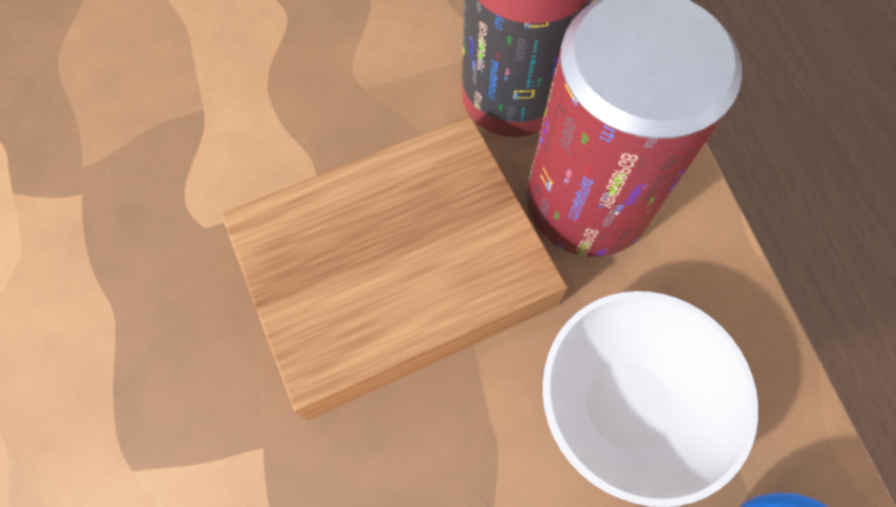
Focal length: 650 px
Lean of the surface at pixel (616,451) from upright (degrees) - 52 degrees
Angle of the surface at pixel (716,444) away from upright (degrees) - 32 degrees
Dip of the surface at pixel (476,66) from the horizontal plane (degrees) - 90 degrees
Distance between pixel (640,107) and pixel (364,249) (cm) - 14.1 cm
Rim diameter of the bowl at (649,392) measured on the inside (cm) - 8.4 cm
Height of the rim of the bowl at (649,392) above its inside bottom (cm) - 3.4 cm
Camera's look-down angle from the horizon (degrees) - 68 degrees
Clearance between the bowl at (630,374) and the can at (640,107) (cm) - 3.0 cm
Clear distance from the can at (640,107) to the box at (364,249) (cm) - 0.9 cm
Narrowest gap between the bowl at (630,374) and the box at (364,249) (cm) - 1.4 cm
